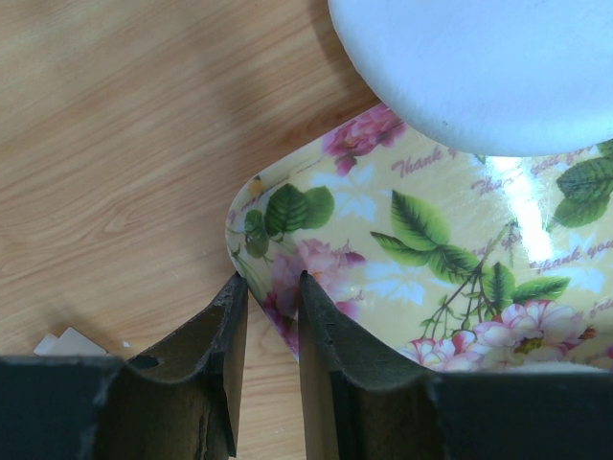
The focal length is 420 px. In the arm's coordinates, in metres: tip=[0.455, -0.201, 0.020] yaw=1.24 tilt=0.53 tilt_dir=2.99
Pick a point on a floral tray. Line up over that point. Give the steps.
Floral tray: pixel (494, 259)
Where the gripper would land: (273, 282)
Gap right in the image ≈ 0.075 m
Gap up in the image ≈ 0.013 m
Image right, in the arm's axes = (cos(yaw), sin(yaw)) = (cos(1.24), sin(1.24)) = (0.325, 0.946)
Image up, in the arm's axes = (-sin(yaw), cos(yaw)) = (-0.946, 0.325)
Move = gap right × image right + gap up × image up = 0.075 × (0.325, 0.946) + 0.013 × (-0.946, 0.325) = (0.012, 0.075) m
Goal = tip + move = (0.455, -0.201) + (0.012, 0.075) = (0.467, -0.126) m
Length of the move = √(0.012² + 0.075²) = 0.076 m
Lined up to begin with (within 0.02 m)? 0.076 ≥ 0.02, so no
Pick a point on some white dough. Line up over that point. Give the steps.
White dough: pixel (516, 77)
Where the gripper would land: (273, 282)
Gap right in the image ≈ 0.057 m
Gap up in the image ≈ 0.071 m
Image right, in the arm's axes = (cos(yaw), sin(yaw)) = (cos(1.24), sin(1.24)) = (0.325, 0.946)
Image up, in the arm's axes = (-sin(yaw), cos(yaw)) = (-0.946, 0.325)
Move = gap right × image right + gap up × image up = 0.057 × (0.325, 0.946) + 0.071 × (-0.946, 0.325) = (-0.049, 0.077) m
Goal = tip + move = (0.455, -0.201) + (-0.049, 0.077) = (0.406, -0.124) m
Length of the move = √((-0.049)² + 0.077²) = 0.091 m
Lined up to begin with (within 0.02 m)? 0.091 ≥ 0.02, so no
